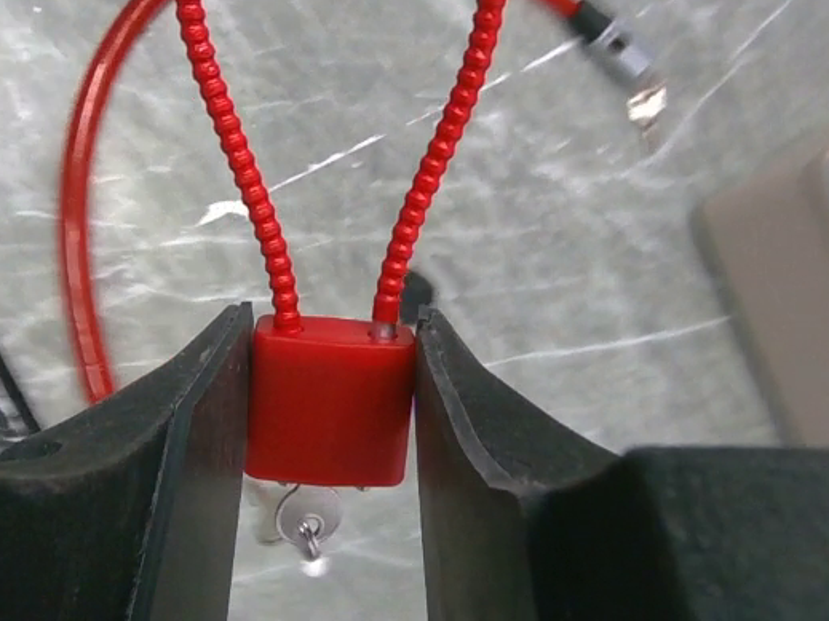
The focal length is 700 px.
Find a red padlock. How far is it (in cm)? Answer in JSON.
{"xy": [331, 377], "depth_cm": 13.3}
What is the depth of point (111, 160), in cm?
32.6
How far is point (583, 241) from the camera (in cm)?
43.1
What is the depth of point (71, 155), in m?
0.313
